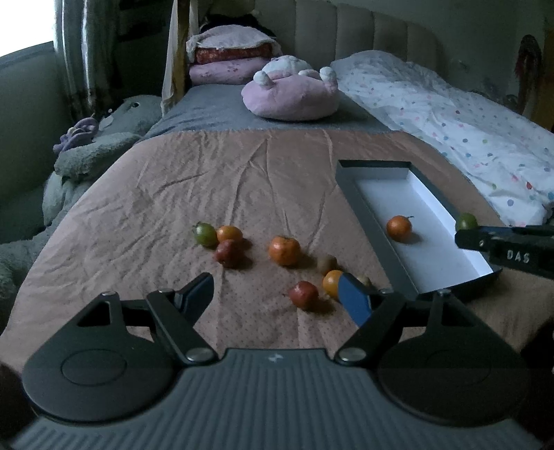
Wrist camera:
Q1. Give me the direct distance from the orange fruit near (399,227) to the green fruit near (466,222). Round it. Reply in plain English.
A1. About 5in, straight-line.

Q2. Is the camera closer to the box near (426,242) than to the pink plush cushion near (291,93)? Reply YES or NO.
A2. YES

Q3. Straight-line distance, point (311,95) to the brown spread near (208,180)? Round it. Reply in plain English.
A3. It comes to 17in.

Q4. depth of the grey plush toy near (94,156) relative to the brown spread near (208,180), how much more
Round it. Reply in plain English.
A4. Roughly 10in.

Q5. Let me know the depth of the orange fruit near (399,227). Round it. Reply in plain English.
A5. Somewhere near 14in.

